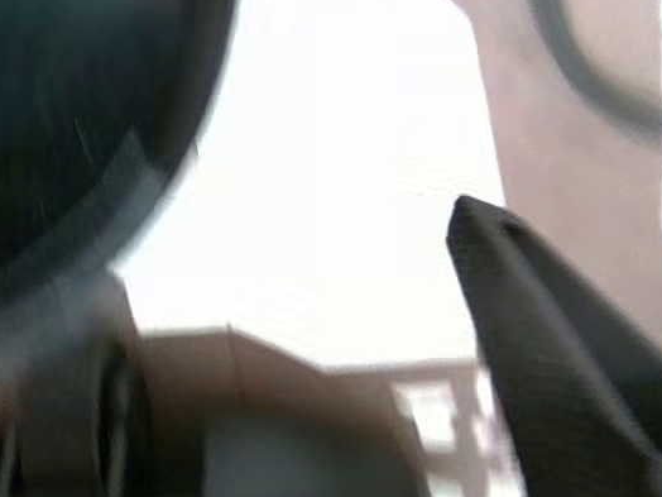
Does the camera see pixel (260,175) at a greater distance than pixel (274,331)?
No
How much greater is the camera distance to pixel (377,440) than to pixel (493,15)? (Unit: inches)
9.4 inches
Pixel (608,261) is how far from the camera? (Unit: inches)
22.6 inches
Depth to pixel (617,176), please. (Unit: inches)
20.8 inches
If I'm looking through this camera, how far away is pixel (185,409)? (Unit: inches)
25.1 inches
